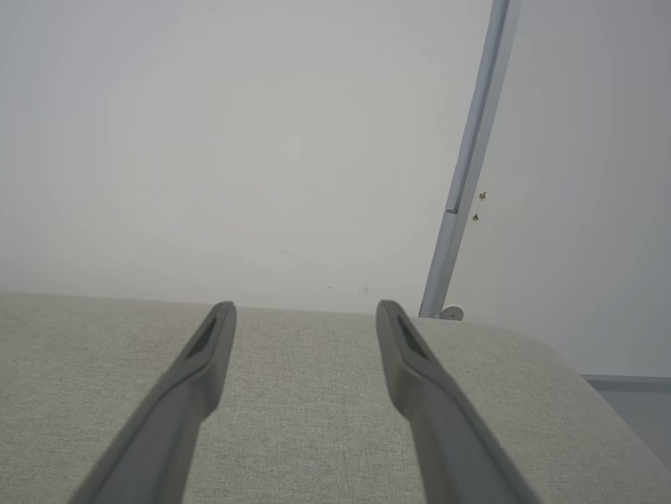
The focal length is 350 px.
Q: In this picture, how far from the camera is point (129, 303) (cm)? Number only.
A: 41.2
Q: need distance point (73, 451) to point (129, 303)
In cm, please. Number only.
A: 21.5
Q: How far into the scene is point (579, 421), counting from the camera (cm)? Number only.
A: 32.9
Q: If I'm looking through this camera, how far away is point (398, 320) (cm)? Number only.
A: 9.9
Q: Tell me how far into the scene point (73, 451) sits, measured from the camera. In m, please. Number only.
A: 0.226
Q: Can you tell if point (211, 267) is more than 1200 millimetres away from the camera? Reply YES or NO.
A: NO
